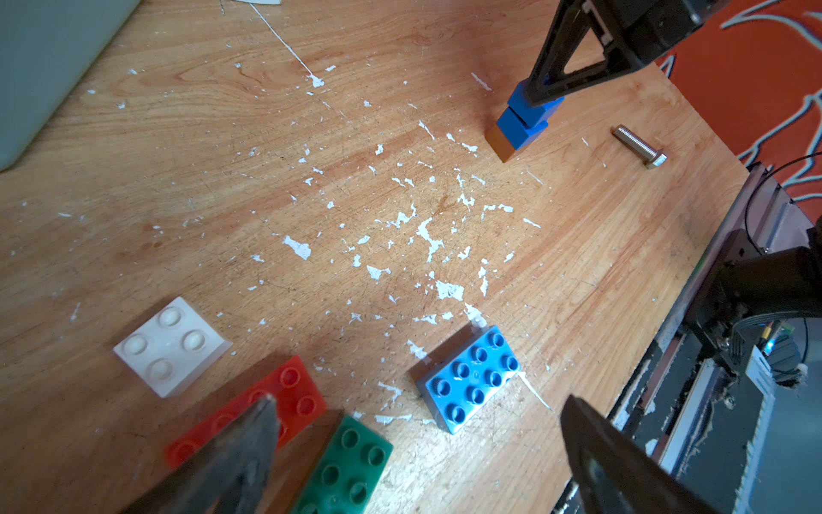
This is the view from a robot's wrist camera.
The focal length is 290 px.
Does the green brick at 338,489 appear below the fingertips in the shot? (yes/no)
yes

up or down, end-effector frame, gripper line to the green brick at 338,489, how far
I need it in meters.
0.077 down

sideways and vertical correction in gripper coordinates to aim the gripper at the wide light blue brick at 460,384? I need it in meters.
0.028 right, then 0.062 down

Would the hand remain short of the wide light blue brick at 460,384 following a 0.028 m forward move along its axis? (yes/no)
yes

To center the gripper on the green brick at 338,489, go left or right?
left

